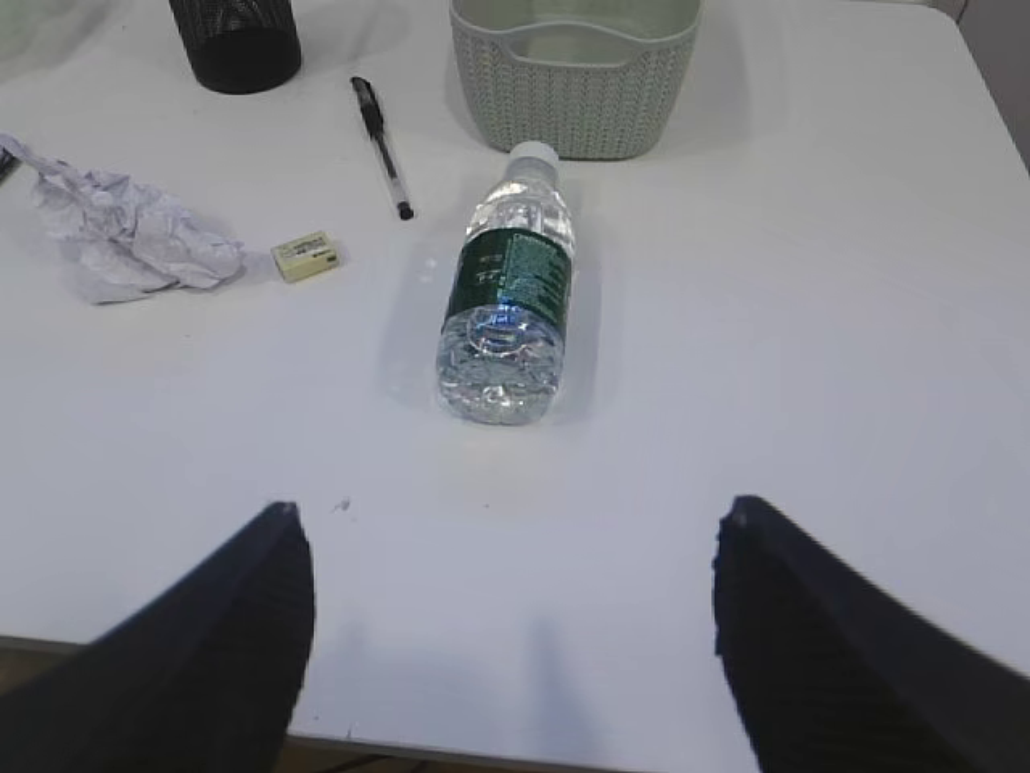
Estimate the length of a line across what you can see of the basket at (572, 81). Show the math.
Real size ≈ 13.5 cm
Edges: (461, 80), (683, 80)
Apparent size = 683 - 461 = 222 px
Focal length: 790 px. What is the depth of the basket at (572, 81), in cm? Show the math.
Depth = focal length · real size / apparent size = 790 · 13.5 / 222 = 48.0 cm
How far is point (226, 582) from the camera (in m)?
0.091
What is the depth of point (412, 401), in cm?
40.2
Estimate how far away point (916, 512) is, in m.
0.363
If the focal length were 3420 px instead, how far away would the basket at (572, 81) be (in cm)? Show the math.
Depth = focal length · real size / apparent size = 3420 · 13.5 / 222 = 208.0 cm
